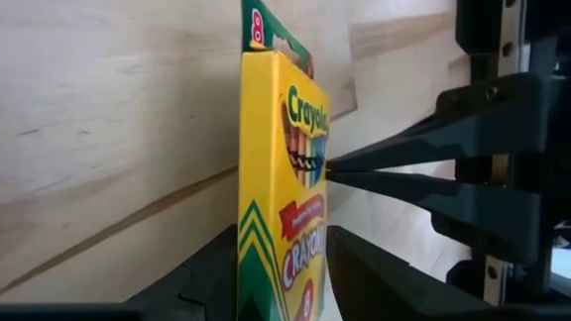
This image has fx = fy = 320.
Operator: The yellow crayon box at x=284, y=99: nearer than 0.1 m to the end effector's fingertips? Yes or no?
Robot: yes
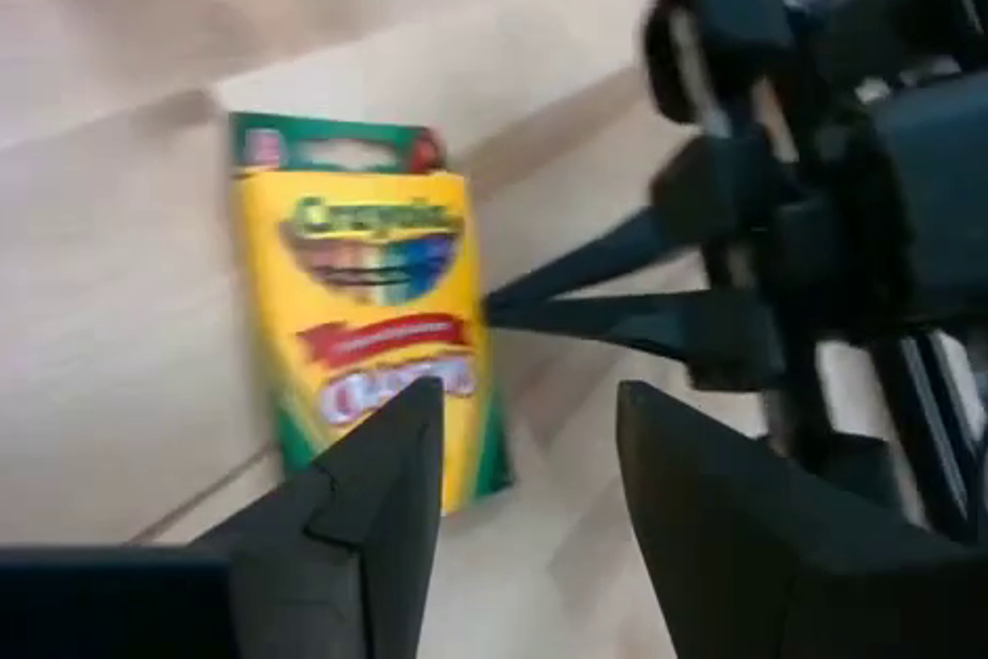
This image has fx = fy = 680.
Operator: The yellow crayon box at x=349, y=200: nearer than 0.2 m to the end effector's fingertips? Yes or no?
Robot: yes
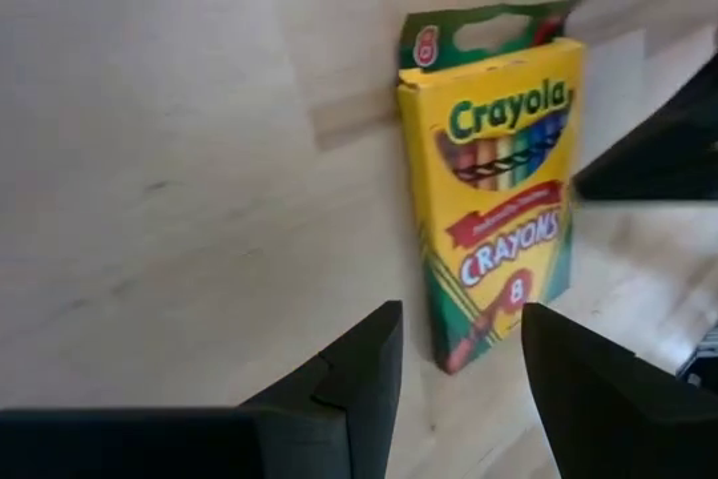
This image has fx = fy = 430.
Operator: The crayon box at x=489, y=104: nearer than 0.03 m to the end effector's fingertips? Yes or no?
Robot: no
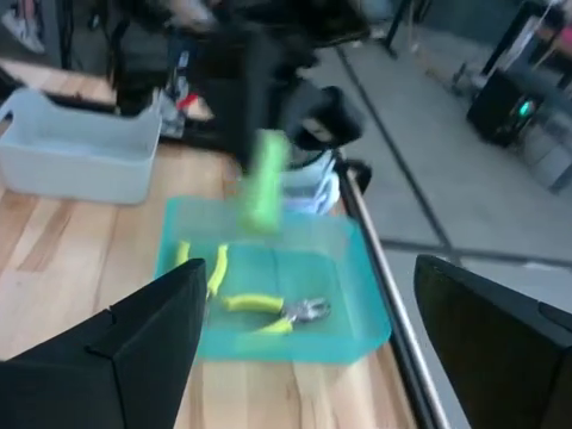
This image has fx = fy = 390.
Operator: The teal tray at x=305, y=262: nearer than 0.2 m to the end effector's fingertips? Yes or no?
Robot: no
